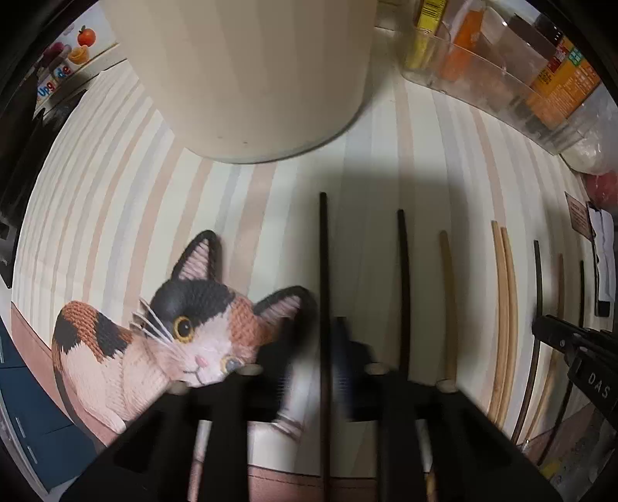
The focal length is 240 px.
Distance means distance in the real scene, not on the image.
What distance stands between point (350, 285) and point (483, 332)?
0.10 meters

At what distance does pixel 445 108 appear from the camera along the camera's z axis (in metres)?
0.16

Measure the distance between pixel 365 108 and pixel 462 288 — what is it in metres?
0.15

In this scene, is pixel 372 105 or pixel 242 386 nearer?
pixel 242 386

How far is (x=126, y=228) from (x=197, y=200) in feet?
0.23

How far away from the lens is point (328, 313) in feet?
0.43

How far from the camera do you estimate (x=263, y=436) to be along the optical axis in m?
0.12

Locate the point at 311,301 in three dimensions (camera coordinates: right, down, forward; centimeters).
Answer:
(0.1, 2.2, 13.2)

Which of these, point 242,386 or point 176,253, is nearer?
point 242,386

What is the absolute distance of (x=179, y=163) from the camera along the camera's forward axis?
0.494 ft

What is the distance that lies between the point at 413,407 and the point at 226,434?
0.181 ft

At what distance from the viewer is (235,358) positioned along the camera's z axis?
0.13 metres

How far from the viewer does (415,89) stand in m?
0.16

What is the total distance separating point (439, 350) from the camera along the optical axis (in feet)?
0.41

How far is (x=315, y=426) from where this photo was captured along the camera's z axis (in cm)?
11.9

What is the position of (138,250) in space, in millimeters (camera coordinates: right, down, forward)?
(-125, -9, 139)
